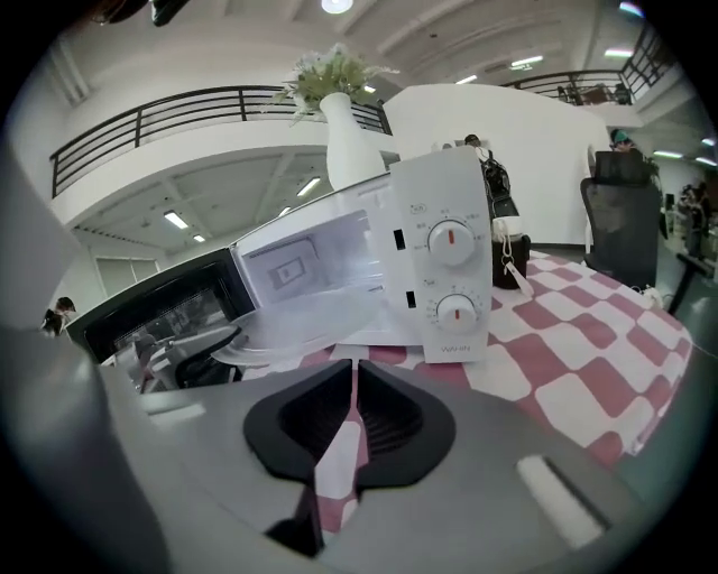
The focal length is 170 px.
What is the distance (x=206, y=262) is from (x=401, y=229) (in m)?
0.336

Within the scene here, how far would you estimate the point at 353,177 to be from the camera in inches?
9.86

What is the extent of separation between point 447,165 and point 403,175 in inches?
1.50

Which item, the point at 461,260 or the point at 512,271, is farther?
the point at 512,271

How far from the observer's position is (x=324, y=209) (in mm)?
201

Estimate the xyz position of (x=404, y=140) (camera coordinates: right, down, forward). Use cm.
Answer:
(87.6, -271.1, 263.3)

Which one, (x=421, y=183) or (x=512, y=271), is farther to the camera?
(x=512, y=271)

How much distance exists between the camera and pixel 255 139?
162.0 centimetres

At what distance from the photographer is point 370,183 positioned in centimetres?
17.1

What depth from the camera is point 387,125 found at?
110.30 inches

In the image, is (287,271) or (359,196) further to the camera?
(287,271)

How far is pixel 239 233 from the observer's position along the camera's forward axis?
4370 millimetres

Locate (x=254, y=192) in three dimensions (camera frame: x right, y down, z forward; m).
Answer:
(-2.262, -1.958, 3.094)

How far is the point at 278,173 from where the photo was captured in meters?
2.758

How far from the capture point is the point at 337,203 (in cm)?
19.3

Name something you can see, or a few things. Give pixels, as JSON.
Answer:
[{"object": "plate", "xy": [286, 334]}]

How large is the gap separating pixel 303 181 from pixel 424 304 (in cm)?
426.3

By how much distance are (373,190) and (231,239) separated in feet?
18.616
